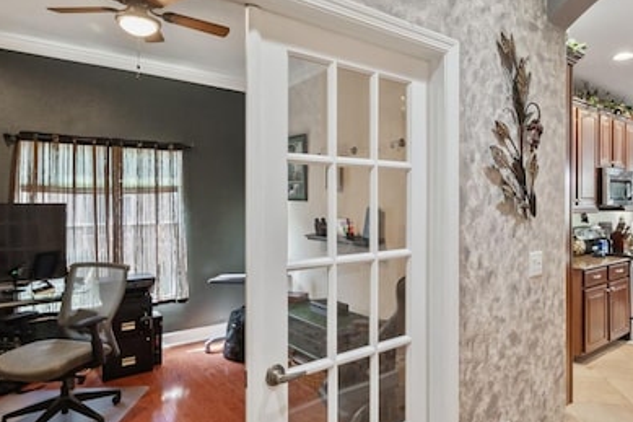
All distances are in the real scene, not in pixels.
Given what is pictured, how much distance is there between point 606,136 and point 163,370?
5078 millimetres

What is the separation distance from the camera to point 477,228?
1.74 m

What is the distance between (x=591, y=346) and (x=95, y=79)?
530 centimetres

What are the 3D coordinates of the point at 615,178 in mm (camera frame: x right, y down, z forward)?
(3316, -363, 4288)

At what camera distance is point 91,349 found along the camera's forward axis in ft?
9.67

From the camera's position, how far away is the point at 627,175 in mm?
4440

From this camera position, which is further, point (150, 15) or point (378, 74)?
point (150, 15)

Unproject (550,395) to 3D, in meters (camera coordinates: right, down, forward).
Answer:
(1.25, 0.98, 2.11)

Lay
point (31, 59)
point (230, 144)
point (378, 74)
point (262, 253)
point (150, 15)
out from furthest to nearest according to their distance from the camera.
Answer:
1. point (230, 144)
2. point (31, 59)
3. point (150, 15)
4. point (378, 74)
5. point (262, 253)

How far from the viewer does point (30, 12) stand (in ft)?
10.8

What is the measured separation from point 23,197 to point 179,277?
1.52m

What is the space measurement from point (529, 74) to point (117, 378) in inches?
152

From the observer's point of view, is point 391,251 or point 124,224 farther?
point 124,224

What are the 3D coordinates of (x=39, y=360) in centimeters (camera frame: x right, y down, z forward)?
(-171, 94, 284)

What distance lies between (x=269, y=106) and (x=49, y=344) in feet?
8.98

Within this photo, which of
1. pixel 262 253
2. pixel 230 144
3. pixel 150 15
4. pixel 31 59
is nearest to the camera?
pixel 262 253

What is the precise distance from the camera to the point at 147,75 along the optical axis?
4.36m

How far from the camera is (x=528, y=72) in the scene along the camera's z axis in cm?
193

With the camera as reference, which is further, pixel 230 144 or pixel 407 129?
pixel 230 144

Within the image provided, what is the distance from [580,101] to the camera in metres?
3.94

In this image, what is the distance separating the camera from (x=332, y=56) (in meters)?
1.44

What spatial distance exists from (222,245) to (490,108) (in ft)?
12.0

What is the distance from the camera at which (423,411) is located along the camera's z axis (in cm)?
167
